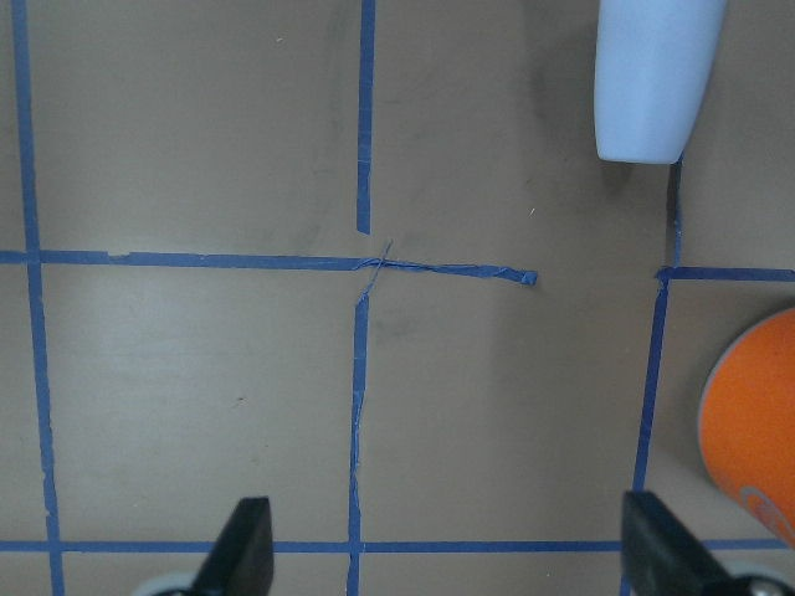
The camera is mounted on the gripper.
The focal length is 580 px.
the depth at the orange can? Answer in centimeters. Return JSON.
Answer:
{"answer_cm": 39.9}
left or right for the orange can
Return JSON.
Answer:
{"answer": "right"}
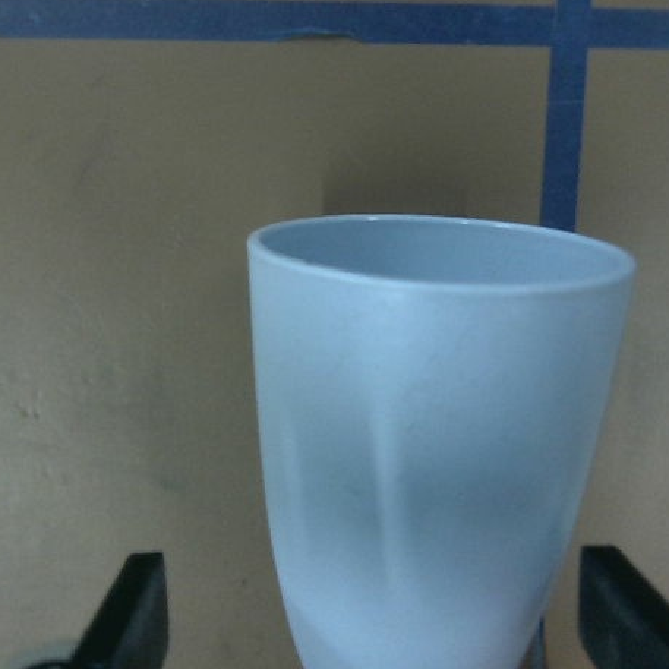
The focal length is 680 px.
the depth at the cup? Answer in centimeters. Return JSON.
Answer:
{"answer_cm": 11.0}
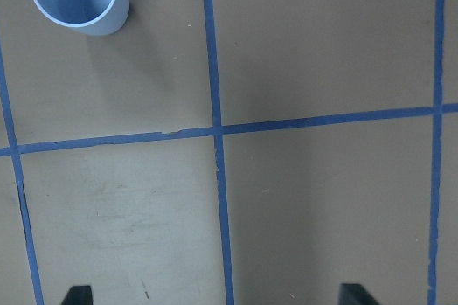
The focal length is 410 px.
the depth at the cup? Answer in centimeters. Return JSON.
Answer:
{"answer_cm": 43.7}
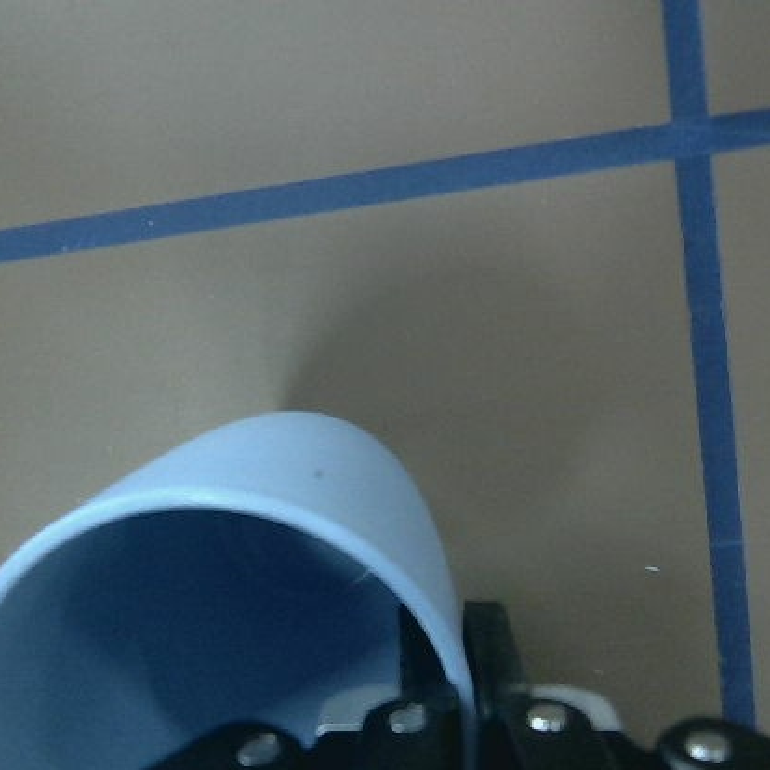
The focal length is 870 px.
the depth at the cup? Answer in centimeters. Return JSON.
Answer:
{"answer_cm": 23.4}
